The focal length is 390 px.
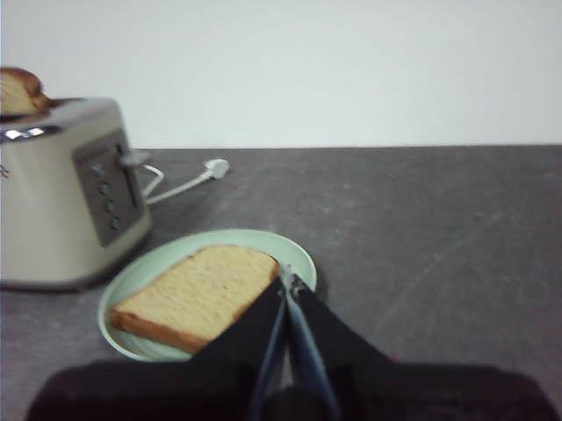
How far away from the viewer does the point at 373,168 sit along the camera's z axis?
66.1 centimetres

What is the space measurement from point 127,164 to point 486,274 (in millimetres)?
385

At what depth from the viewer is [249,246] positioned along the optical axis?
0.45 meters

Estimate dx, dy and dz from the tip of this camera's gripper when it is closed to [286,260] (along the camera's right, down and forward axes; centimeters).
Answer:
(-0.1, 2.8, 28.7)

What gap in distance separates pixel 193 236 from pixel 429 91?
487mm

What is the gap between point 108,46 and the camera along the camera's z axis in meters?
0.77

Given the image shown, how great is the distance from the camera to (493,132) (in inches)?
27.58

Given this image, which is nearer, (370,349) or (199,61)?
(370,349)

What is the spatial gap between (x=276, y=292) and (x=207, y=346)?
0.03 metres

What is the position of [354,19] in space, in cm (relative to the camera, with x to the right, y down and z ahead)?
(11.1, -31.9, 66.7)

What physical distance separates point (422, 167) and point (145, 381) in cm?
64.4

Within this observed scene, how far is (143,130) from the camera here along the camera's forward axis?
0.84 meters

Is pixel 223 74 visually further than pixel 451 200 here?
Yes

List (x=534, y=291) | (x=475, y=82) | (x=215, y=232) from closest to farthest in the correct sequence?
(x=534, y=291)
(x=215, y=232)
(x=475, y=82)

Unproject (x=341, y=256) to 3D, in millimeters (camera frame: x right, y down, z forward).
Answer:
(59, 53, 440)

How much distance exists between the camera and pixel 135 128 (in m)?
0.84

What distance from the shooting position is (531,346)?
30.6 centimetres

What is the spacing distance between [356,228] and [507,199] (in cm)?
20.7

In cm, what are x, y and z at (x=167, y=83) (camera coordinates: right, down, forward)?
(-23.8, -24.8, 78.2)

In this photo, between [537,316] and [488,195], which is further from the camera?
[488,195]

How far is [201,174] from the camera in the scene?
2.331 feet

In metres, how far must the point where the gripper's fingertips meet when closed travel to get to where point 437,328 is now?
0.25

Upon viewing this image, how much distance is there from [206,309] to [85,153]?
0.627 feet

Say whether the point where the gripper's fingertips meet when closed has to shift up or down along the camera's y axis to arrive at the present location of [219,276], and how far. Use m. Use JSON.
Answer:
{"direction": "down", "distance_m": 0.040}

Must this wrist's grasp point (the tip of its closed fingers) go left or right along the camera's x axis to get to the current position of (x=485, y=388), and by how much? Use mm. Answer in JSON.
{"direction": "right", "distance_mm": 27}

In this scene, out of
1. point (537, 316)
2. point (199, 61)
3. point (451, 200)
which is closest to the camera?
point (537, 316)

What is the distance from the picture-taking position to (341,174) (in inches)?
25.62
